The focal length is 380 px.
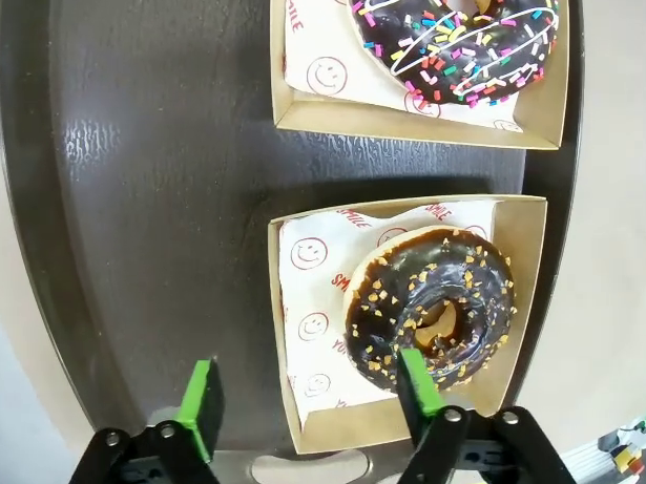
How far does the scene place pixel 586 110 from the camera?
19.3 centimetres

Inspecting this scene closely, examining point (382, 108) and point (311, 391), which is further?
point (311, 391)

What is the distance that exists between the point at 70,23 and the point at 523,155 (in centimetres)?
25.1

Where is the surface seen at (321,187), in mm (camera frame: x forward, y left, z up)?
(186, 0, 27)

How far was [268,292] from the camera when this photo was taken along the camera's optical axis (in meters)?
0.203

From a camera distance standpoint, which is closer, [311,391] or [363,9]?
[363,9]

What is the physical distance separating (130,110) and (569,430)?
47.7 cm

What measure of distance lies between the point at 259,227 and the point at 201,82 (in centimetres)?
7.7

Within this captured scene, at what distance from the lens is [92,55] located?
0.478 ft

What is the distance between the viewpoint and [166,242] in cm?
18.6

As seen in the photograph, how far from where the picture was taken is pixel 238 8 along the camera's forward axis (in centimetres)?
15.0

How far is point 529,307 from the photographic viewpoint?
18.7cm

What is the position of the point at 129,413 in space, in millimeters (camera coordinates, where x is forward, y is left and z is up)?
(226, 136, -120)

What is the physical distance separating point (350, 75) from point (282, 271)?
0.095 meters

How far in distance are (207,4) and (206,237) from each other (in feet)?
0.379

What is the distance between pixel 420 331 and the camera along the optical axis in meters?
0.188

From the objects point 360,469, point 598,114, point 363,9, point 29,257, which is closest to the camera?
point 363,9

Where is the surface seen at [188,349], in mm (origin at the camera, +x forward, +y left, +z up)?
(212, 80, -64)

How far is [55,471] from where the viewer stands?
10.19 inches

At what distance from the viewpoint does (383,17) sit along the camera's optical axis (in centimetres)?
12.3

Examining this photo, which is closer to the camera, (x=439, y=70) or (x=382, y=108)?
(x=439, y=70)

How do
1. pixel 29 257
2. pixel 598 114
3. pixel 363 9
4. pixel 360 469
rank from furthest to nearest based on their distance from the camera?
pixel 360 469 > pixel 598 114 > pixel 29 257 > pixel 363 9

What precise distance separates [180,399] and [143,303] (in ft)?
0.246
